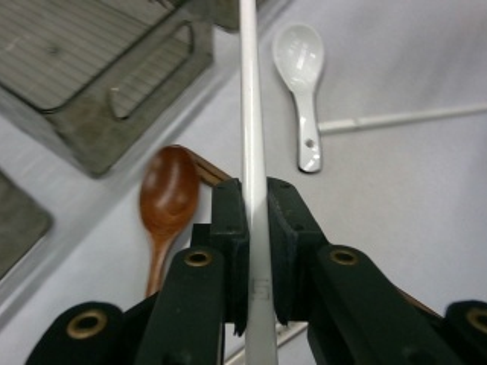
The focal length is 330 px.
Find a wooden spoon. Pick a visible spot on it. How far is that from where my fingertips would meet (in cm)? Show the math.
Where the fingertips would meet: pixel (253, 201), depth ≈ 11.2 cm
Wooden spoon: pixel (166, 195), depth ≈ 21.1 cm
Forward = object depth - fingertip depth = 21.1 - 11.2 = 9.9 cm
Right of the fingertips ≈ -4.6 cm
Down from the fingertips ≈ 0.2 cm
Total distance = sqrt(forward^2 + right^2 + down^2) = sqrt(9.9^2 + (-4.6)^2 + 0.2^2) = 10.9 cm
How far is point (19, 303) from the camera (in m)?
0.20
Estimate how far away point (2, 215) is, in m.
0.18
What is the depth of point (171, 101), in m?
0.26
